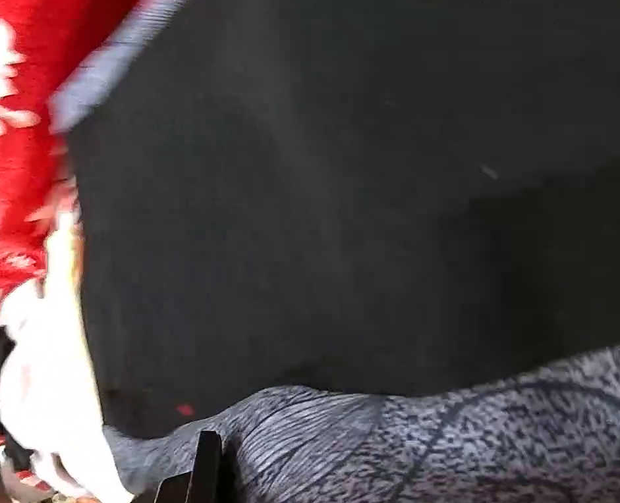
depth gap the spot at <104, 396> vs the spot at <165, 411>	1.8 inches
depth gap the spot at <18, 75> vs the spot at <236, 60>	6.5 inches
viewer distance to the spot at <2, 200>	20.0 inches
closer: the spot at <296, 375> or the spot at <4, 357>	the spot at <296, 375>
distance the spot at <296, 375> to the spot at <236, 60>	5.4 inches
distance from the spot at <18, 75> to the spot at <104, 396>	14.4 inches
